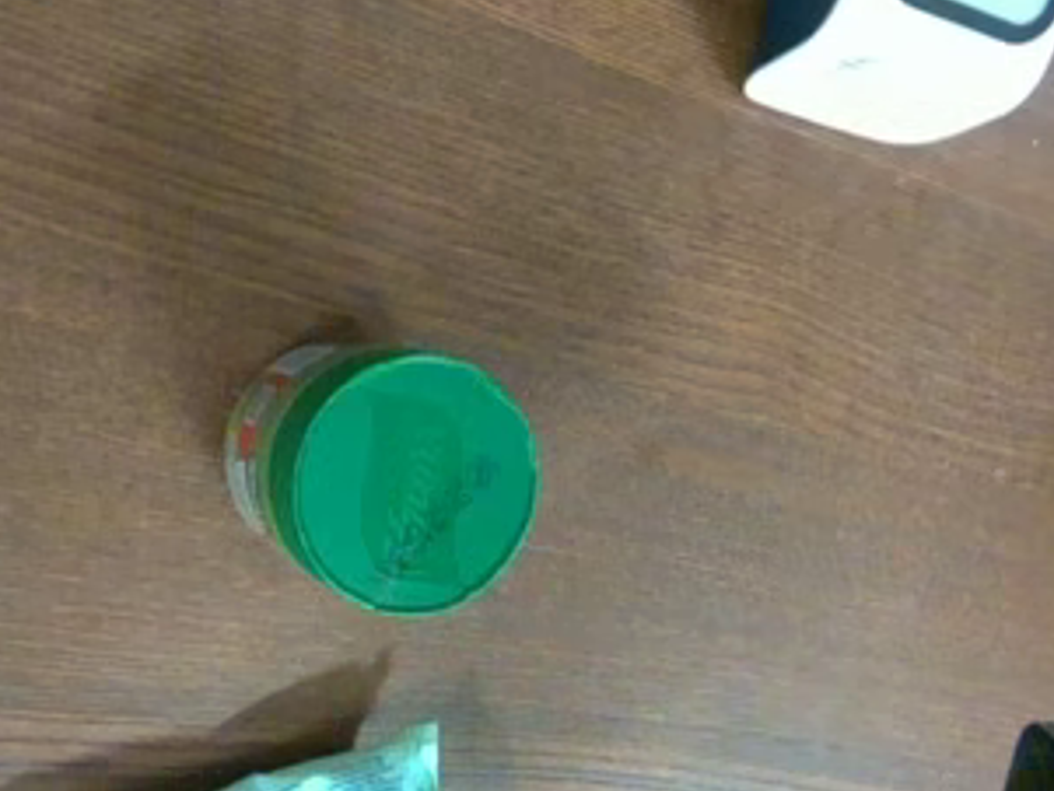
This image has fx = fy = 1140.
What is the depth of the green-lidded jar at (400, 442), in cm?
27.6
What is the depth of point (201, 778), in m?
0.349
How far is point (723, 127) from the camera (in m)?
0.406
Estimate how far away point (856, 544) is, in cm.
44.3
